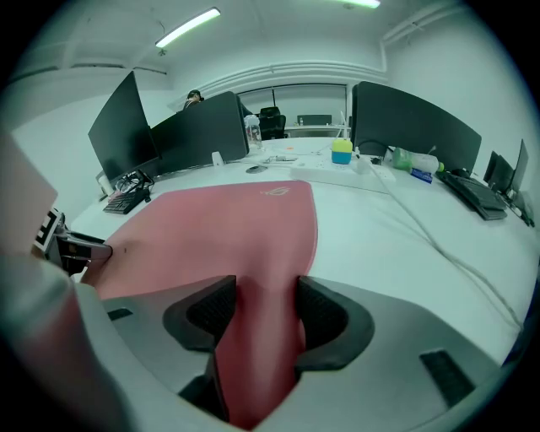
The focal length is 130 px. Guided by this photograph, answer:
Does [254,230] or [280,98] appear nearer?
[254,230]

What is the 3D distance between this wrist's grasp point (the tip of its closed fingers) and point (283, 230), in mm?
64

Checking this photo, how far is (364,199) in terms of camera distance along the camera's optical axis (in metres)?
0.189

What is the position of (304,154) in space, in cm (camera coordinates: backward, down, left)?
(-41.2, -20.2, -11.8)

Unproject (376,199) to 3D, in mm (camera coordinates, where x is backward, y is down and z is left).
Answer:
(-184, -23, -187)

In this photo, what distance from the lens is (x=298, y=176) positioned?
26.3 cm

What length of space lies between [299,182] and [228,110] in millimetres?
351

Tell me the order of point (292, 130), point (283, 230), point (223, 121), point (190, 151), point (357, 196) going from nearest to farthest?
point (283, 230), point (357, 196), point (223, 121), point (190, 151), point (292, 130)

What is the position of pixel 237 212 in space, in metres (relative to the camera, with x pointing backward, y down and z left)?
(-0.201, -0.001, 0.053)

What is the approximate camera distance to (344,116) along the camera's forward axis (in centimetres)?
241.1

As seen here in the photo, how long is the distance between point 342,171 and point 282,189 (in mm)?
122

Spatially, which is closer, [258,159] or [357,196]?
[357,196]

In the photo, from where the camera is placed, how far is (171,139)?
41.8 cm

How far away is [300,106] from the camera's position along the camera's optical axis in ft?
8.288

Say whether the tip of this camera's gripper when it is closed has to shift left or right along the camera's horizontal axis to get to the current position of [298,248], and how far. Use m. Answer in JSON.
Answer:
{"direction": "right", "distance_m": 0.038}

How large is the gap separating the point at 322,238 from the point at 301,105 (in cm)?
361.4

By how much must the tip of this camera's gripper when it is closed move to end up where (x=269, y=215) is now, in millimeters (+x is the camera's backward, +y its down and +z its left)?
(-76, -49, -6)

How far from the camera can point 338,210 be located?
0.176 m

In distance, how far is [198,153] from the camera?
1.496ft

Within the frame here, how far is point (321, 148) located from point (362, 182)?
1.132 feet

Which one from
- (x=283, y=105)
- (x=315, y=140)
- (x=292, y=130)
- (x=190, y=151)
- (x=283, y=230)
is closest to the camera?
(x=283, y=230)

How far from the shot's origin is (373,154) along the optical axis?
1.091 ft

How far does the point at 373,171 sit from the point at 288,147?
44.4 cm

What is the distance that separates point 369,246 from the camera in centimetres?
12.2

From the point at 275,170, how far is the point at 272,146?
1.303ft
